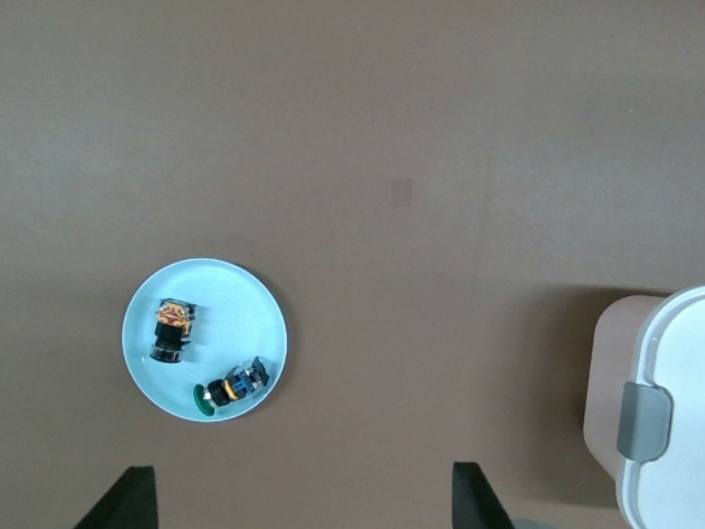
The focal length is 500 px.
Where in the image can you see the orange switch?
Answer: No orange switch visible
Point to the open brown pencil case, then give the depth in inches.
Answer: Open brown pencil case not visible
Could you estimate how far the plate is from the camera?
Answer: 22.3in
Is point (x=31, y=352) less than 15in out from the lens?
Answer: No
